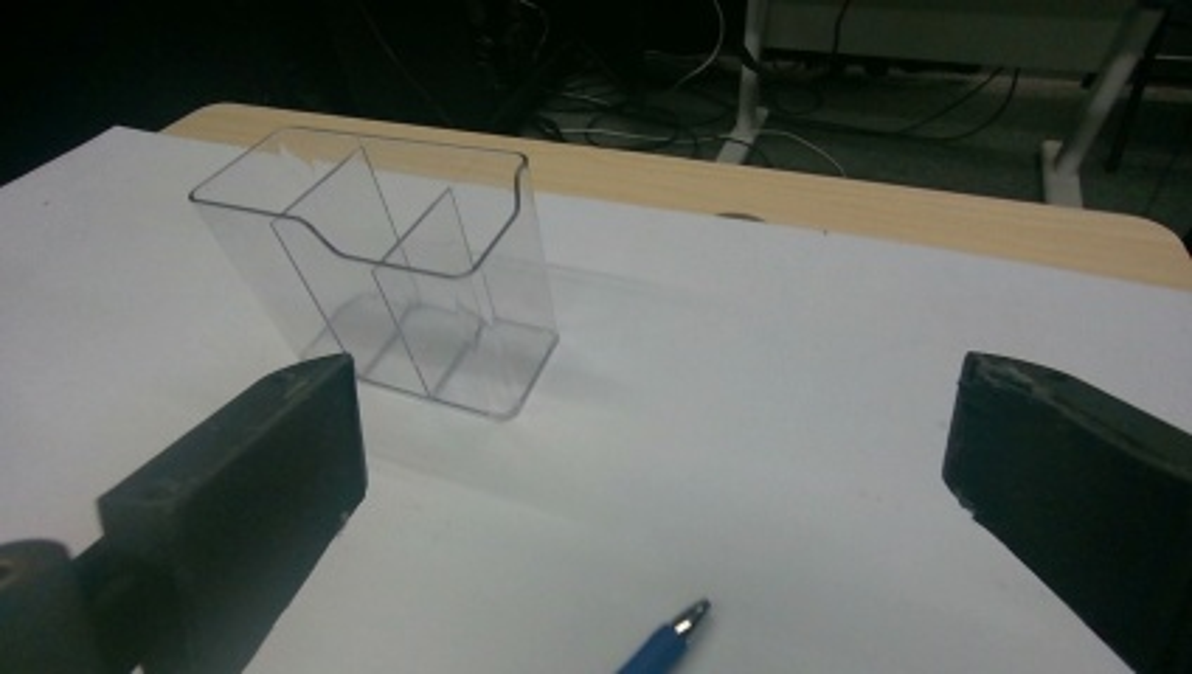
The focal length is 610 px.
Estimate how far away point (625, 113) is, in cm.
174.8
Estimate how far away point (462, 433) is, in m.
0.274
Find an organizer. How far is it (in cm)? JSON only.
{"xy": [378, 234], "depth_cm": 28.5}
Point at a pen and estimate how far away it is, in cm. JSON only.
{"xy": [673, 644], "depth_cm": 19.6}
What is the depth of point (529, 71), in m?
1.745
